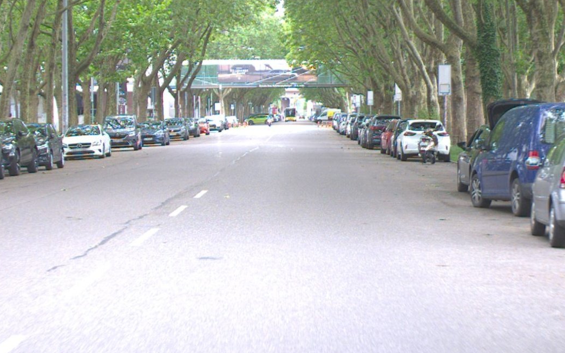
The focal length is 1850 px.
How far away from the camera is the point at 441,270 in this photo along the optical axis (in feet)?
62.9

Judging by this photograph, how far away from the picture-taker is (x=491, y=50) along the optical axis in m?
63.9

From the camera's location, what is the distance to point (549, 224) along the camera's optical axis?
25253 mm

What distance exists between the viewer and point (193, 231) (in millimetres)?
24905

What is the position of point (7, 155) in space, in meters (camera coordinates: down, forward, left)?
(-0.52, 46.26, 6.84)

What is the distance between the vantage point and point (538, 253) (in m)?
21.8

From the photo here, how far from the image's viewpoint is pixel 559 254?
866 inches

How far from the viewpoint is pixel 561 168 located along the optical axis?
81.5ft

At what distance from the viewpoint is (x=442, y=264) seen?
790 inches

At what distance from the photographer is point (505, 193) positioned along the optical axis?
31.7m
